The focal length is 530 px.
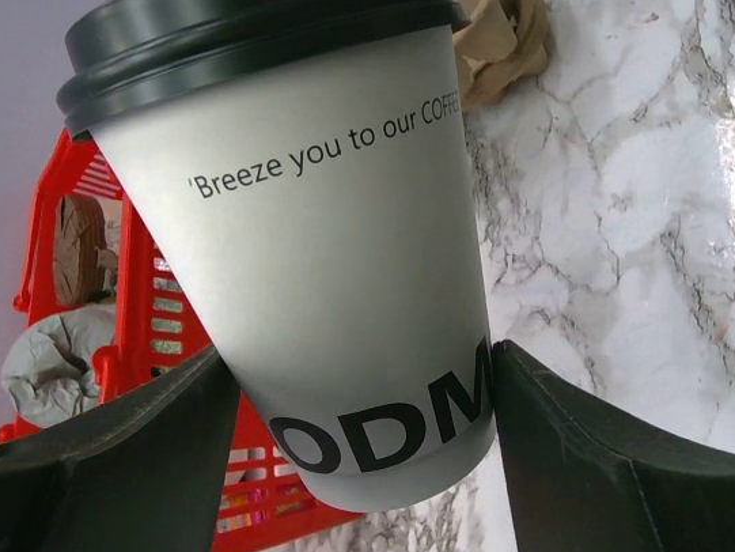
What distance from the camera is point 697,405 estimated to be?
297 mm

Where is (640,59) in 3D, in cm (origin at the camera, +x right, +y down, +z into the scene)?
(18.9, -15.0, 36.1)

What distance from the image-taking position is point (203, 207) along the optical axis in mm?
98

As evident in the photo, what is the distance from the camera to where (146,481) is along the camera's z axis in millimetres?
91

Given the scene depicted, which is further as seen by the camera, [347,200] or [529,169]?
[529,169]

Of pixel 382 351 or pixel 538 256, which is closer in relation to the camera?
pixel 382 351

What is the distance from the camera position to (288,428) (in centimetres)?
12.5

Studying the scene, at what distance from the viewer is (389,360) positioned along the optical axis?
0.370 feet

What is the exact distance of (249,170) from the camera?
92 mm

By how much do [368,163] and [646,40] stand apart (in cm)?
35.8

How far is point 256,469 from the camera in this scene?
403mm

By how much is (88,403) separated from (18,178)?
1.079 feet

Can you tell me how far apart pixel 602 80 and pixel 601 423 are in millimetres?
363

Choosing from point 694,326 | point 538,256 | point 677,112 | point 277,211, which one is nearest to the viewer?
point 277,211

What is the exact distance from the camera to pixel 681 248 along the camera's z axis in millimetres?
320

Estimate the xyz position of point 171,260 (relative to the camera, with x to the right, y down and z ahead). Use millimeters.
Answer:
(-41, -3, 114)

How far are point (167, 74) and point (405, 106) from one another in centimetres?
4.0

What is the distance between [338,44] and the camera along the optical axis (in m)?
0.084

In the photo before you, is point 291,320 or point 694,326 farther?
point 694,326

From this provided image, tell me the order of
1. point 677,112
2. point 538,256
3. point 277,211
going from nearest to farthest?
point 277,211
point 677,112
point 538,256

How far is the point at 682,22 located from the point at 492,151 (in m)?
0.159

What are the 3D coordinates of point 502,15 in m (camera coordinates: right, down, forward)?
(0.086, -0.166, 0.337)
